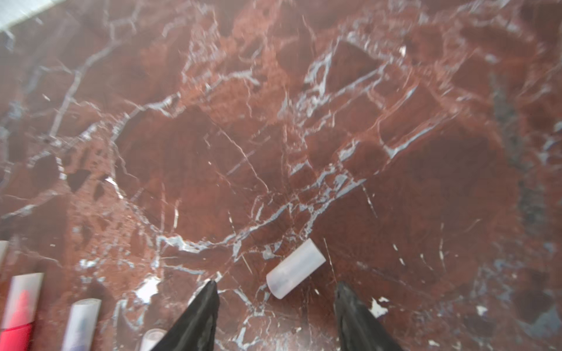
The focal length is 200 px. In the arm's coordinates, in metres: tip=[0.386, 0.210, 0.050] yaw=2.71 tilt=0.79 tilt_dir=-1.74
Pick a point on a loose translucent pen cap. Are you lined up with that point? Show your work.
Loose translucent pen cap: at (295, 267)
Where the gripper would land if lowered straight down: (287, 279)
Offset right in the picture ≈ 0.006 m
Offset up in the picture ≈ 0.007 m
Picture right, in the arm's axes = (cos(yaw), sin(yaw)) = (cos(2.71), sin(2.71)) = (-0.908, 0.418)
Picture up, in the arm's axes = (-sin(yaw), cos(yaw)) = (-0.418, -0.908)
Move = offset right · picture right + offset up · picture up = 0.006 · (-0.908, 0.418) + 0.007 · (-0.418, -0.908) = (-0.008, -0.004) m
Target = tip + move = (0.386, 0.210) + (-0.008, -0.004) = (0.378, 0.206) m
Length of the move = √((-0.008)² + (-0.004)²) = 0.009 m
Lined up (within 0.02 m)? 0.009 < 0.02, so yes
